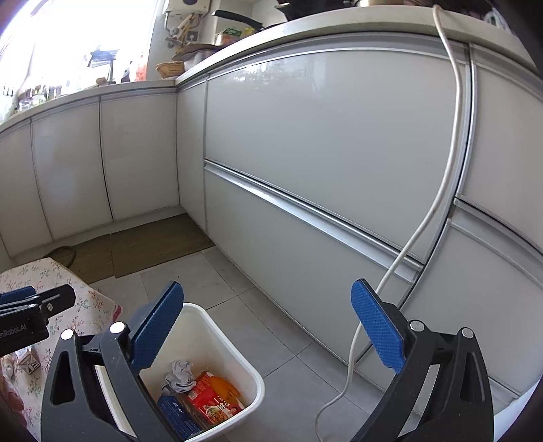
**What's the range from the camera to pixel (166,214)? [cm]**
109.9 cm.

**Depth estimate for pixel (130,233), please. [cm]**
94.9 cm.

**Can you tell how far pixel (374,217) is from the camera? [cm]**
29.2 cm.

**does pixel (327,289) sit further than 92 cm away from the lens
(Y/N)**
N.

